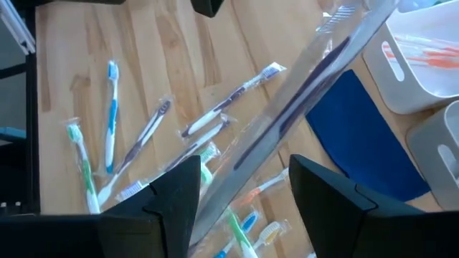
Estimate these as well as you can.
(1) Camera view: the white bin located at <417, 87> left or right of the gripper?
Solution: Should be right.
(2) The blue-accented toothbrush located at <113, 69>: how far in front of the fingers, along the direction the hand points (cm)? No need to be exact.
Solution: Approximately 31 centimetres.
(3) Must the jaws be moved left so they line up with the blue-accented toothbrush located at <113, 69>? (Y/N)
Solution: Y.
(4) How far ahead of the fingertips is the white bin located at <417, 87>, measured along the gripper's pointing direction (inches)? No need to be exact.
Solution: Looks like 7 inches.
